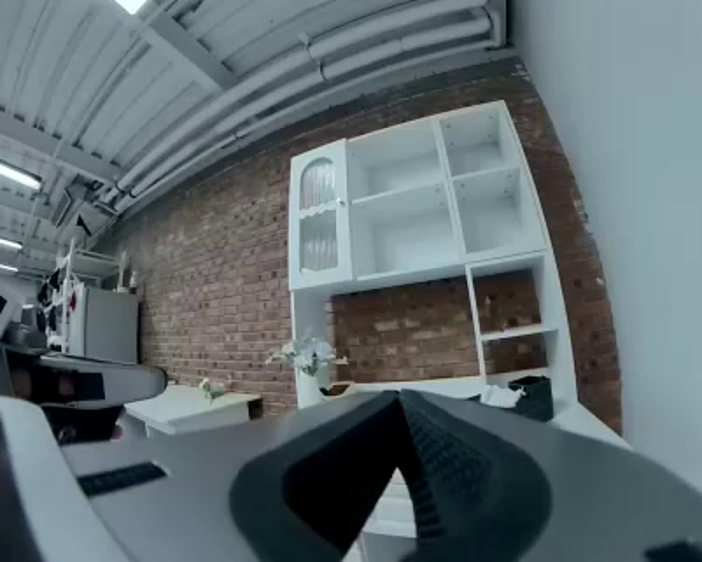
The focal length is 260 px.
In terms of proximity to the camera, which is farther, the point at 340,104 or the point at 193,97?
the point at 193,97

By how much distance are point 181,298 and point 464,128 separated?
87.71 inches

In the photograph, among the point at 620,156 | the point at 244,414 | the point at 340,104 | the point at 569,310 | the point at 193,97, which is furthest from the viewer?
the point at 193,97

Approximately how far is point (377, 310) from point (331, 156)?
0.735 metres

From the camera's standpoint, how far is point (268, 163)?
5.736ft

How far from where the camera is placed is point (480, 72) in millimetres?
1171

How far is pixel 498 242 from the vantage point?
3.211ft

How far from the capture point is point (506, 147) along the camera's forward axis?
873 mm

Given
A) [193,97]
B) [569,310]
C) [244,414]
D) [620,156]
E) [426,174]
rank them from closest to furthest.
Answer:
[620,156] < [569,310] < [426,174] < [244,414] < [193,97]

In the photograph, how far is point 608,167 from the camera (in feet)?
2.072

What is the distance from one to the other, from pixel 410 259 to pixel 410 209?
225 millimetres

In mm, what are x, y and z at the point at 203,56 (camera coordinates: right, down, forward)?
(-1048, -1450, 1353)

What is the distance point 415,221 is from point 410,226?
0.112 feet

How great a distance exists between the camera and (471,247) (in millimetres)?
1025

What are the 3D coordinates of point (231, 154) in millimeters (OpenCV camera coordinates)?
(-999, -1004, 1987)

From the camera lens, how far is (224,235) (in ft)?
5.981

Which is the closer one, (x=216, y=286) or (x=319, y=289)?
(x=319, y=289)

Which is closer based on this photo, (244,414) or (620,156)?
(620,156)

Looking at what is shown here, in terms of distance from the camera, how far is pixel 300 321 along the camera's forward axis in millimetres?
1105

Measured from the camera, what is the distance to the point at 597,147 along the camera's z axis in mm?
662

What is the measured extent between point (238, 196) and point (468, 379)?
1.835 metres

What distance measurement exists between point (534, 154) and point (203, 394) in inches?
86.58

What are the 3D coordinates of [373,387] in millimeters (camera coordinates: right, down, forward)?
(91, 472, 1131)
